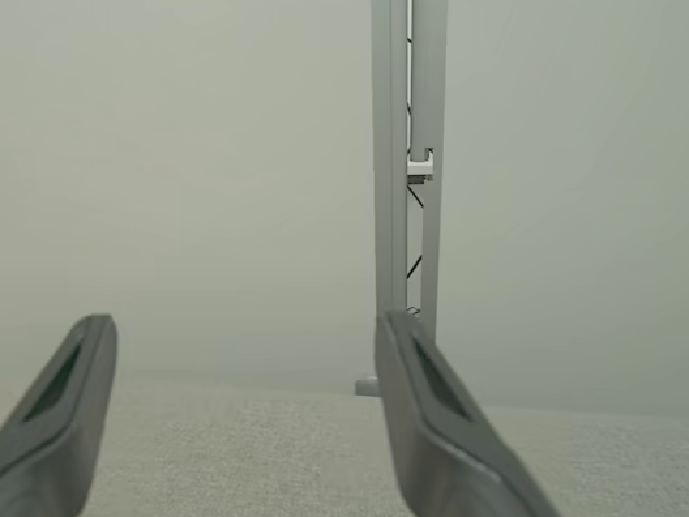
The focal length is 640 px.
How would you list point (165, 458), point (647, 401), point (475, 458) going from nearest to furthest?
1. point (475, 458)
2. point (165, 458)
3. point (647, 401)

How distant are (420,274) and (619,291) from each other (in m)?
0.187

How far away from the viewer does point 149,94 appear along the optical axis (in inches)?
25.98

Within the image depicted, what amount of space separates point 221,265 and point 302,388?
0.171 m

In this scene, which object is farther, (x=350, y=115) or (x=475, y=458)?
(x=350, y=115)

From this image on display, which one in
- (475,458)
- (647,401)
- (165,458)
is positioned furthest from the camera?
(647,401)

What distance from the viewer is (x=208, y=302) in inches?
28.99

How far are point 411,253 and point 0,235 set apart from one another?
490mm

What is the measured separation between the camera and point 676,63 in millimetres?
605

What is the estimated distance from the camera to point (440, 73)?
63.4 cm

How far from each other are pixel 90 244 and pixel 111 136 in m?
0.136

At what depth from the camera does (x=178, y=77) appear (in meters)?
0.651

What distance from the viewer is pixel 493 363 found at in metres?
0.726

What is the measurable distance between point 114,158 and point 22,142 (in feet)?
0.379

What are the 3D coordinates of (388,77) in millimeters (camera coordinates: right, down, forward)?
(41, -176, 637)

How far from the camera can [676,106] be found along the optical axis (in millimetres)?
617

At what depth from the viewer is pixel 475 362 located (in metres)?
0.728

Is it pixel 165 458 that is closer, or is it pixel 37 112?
pixel 165 458

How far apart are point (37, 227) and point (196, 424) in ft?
1.404

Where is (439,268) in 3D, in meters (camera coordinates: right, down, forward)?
(0.095, 0.010, 0.698)

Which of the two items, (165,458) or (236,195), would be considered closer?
(165,458)

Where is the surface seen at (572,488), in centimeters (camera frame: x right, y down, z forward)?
(11.7, 12.1, 37.0)

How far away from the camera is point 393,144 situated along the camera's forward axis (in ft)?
2.162
